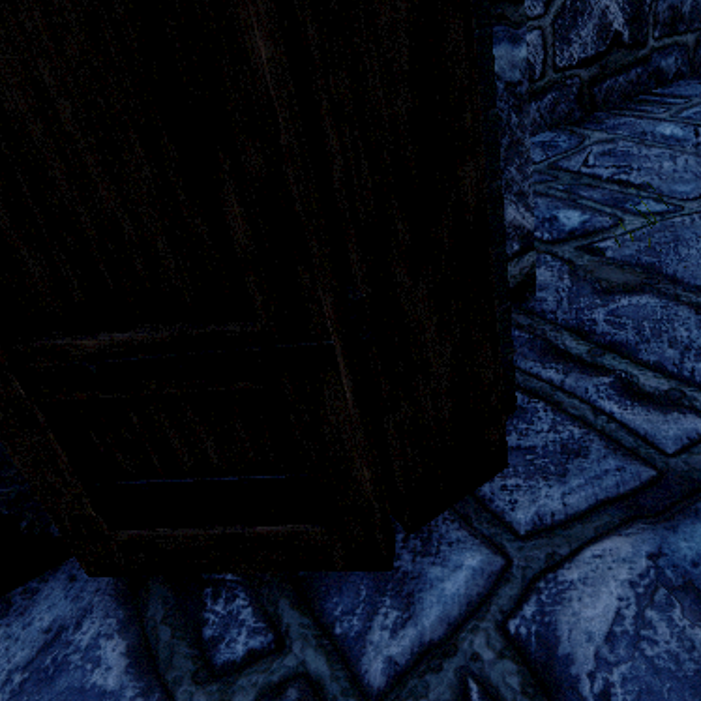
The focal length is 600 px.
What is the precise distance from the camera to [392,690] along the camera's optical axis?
132 cm

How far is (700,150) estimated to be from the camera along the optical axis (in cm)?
339

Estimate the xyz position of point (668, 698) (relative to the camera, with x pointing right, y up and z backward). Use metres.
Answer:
(0.62, -0.67, -1.18)

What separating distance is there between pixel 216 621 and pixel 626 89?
475 cm

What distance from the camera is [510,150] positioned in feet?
6.59

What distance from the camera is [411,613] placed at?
1.45 metres

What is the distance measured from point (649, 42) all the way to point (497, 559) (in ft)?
15.1

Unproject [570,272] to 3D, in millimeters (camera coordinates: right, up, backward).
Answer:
(975, 348, -2528)

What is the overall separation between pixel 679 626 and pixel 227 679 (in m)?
0.98

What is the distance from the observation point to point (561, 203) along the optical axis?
10.3 ft

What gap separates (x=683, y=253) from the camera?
2472 millimetres

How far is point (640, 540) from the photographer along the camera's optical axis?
1456mm

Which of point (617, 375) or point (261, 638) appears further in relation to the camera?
point (617, 375)

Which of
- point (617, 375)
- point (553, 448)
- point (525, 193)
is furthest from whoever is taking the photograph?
point (525, 193)

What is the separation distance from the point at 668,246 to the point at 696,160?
1.16 m

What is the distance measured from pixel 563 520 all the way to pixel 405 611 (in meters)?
0.46

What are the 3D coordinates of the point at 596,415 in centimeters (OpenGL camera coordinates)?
(77, -19, -182)

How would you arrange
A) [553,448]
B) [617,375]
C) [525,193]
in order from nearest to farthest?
1. [553,448]
2. [617,375]
3. [525,193]

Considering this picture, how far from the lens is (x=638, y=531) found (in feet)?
4.84

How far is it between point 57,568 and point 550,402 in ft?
4.95

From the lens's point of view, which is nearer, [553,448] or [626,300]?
[553,448]

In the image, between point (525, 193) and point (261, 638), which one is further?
point (525, 193)

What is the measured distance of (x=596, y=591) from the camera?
1.38 meters
